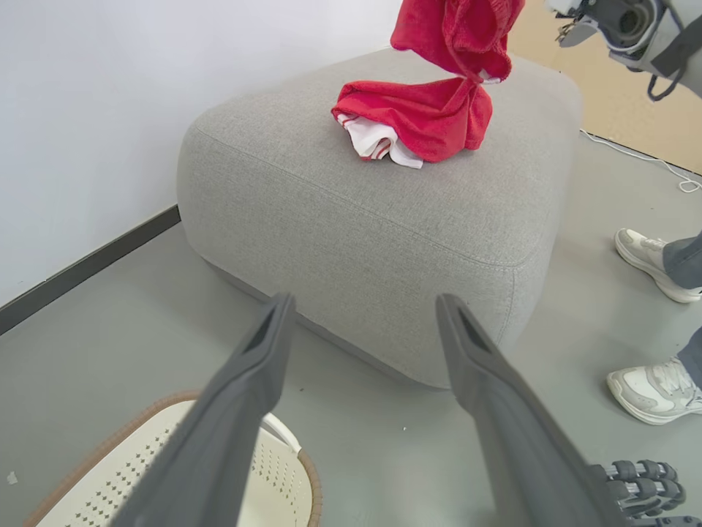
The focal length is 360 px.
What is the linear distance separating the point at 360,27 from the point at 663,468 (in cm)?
125.8

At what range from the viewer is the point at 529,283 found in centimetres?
41.6

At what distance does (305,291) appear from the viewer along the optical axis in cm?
53.7

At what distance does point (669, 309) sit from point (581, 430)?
532 millimetres

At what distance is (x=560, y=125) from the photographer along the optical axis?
663mm

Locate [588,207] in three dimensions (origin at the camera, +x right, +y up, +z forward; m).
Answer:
(0.840, 0.197, 1.210)

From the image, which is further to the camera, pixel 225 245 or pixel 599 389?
pixel 599 389

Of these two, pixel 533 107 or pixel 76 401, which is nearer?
pixel 76 401

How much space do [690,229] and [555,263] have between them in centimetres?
73.9

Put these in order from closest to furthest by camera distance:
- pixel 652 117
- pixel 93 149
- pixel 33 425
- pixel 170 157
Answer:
pixel 33 425
pixel 93 149
pixel 170 157
pixel 652 117

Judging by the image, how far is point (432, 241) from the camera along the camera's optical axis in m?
0.41

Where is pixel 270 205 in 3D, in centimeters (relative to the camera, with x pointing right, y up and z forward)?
(-10.5, 7.7, 48.3)

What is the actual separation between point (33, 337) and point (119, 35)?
1.710 ft

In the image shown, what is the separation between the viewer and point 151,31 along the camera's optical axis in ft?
1.97

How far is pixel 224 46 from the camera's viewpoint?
0.73 metres

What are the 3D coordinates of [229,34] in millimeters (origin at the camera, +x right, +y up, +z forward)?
(-248, 467, 729)

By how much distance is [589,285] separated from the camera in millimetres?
920

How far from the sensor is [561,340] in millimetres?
775

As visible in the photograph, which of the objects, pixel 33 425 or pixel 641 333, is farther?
pixel 641 333

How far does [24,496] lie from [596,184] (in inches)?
68.93

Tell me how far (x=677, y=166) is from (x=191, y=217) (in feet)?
6.72

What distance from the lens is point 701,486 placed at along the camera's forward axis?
577 mm

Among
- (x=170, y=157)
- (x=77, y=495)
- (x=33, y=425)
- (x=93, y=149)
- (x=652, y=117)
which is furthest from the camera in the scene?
(x=652, y=117)
